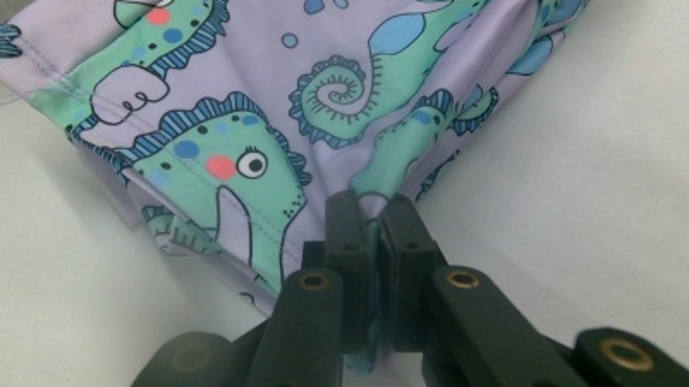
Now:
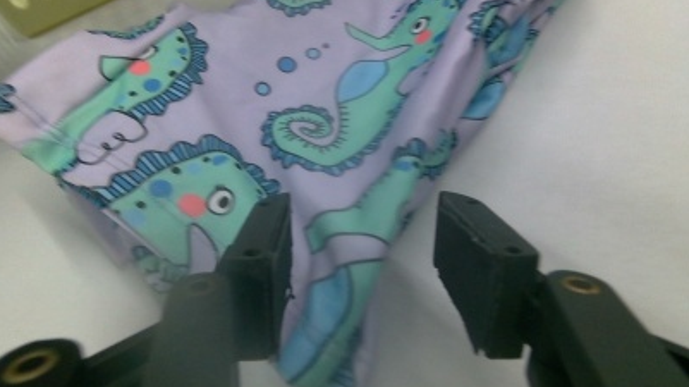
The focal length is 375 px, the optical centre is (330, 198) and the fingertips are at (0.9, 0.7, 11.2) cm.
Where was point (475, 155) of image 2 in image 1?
[516, 112]
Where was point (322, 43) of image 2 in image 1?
out of view
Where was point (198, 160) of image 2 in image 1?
[226, 119]
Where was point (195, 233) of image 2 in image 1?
[224, 196]
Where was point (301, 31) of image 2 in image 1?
out of view
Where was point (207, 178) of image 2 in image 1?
[236, 138]
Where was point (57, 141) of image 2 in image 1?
[69, 93]
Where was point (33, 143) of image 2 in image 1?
[43, 94]
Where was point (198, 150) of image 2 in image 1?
[225, 108]
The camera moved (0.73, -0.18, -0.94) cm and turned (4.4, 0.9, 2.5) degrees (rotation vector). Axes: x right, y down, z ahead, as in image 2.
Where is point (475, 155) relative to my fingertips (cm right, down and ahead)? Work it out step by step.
In image 1: (516, 112)
Lens distortion: small
Corrected for the turn = (516, 112) rotated by (-4.4, -0.9, -2.5) degrees = (503, 135)
Disparity in x = 503 - 475 = 28 px
Pixels from centre = 503 - 330 = 173 px
Depth = (focal length · move right - pixels from centre · move ahead) / disparity = (375 · 0.73 - 173 · (-0.94)) / 28 = (273.75 - (-162.62)) / 28 = 436.37 / 28 = 15.6 cm
Right of the camera = (x - centre x) · depth / focal length = (475 - 330) · 15.6 / 375 = 6.0 cm
Down from the camera = (y - centre y) · depth / focal length = (155 - 198) · 15.6 / 375 = -1.8 cm
From the fingertips = (right, down, depth) - fingertips = (6.0, -1.8, 15.6) - (0.9, 0.7, 11.2) = (5.1, -2.5, 4.4) cm
Is that point where the fingertips would close? no
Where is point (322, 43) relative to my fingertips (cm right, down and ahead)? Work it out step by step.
In image 1: out of view, so can't triangulate
Estimated depth ≈ 19.1 cm
Right of the camera = (x - centre x) · depth / focal length = (322 - 330) · 19.1 / 375 = -0.4 cm
Down from the camera = (y - centre y) · depth / focal length = (43 - 198) · 19.1 / 375 = -7.9 cm
From the fingertips = (right, down, depth) - fingertips = (-0.4, -7.9, 19.1) - (0.9, 0.7, 11.2) = (-1.3, -8.6, 7.9) cm
Is that point where the fingertips would close? no
